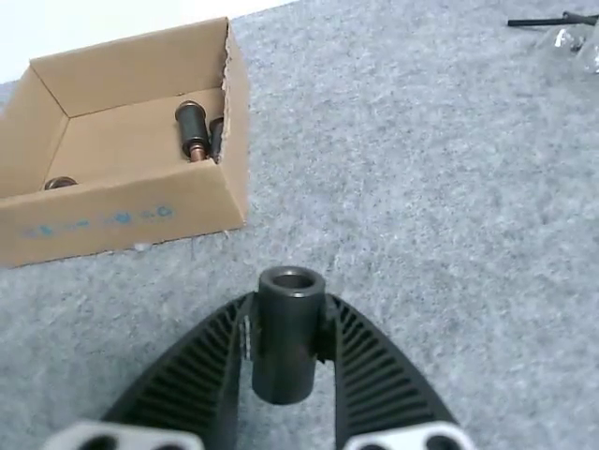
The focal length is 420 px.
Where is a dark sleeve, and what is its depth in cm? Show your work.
Location: (288, 342)
Endpoints: (273, 403), (293, 266)
Span in pixels = √((293 − 273)² + (403 − 266)²) = 138 px
Actual span ≈ 4.2 cm
Distance = focal length × actual span ÷ span in pixels = 420 × 4.2 ÷ 138 = 12.8 cm
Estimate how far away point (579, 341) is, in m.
0.174
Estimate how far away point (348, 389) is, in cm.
9.0
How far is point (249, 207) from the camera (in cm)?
25.0
